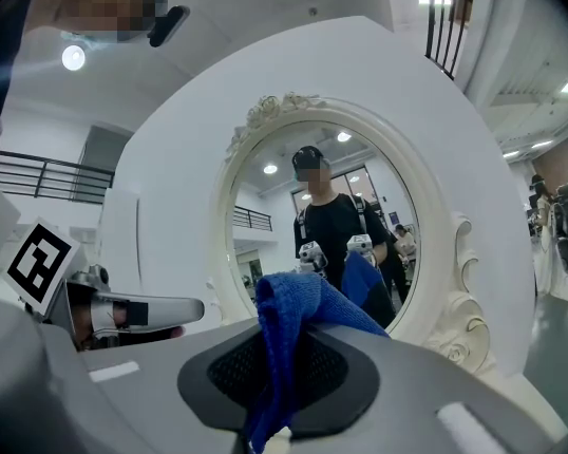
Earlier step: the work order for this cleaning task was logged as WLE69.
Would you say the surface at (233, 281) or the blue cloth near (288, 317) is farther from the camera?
That's the surface at (233, 281).
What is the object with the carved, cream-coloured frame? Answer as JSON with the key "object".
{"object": "mirror"}
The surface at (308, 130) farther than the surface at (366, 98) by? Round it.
My estimate is 10 cm.
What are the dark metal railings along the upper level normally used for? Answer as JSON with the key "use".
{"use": "keeping people from falling off the edge"}
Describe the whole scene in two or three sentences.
A gripper is holding a blue cloth in front of a mirror with an ornate cream frame. The mirror reflects a person in a black cap and dark shirt, holding gripper devices. The room is bright, with white walls, ceiling lights and dark railings.
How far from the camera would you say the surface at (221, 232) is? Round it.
About 44 cm.
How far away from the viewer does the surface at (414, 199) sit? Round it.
That's 24 cm.
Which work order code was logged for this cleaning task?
WLE69
